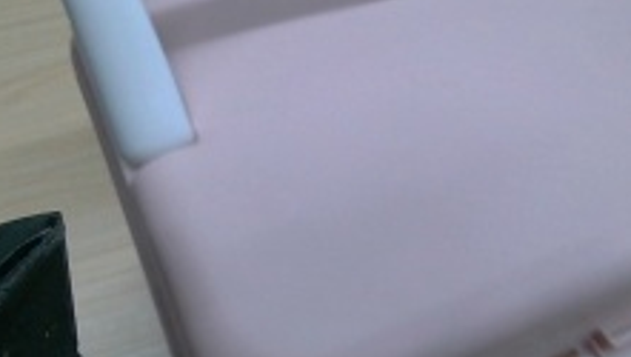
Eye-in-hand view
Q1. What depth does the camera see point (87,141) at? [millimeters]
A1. The depth is 338 millimeters.

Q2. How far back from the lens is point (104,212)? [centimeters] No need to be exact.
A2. Estimated at 31 centimeters.

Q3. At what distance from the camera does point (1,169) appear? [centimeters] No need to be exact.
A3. 33 centimeters or so.

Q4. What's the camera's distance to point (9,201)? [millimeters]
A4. Depth: 314 millimeters.

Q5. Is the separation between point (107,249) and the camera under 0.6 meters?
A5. yes

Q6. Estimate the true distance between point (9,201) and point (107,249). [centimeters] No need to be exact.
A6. ~6 centimeters

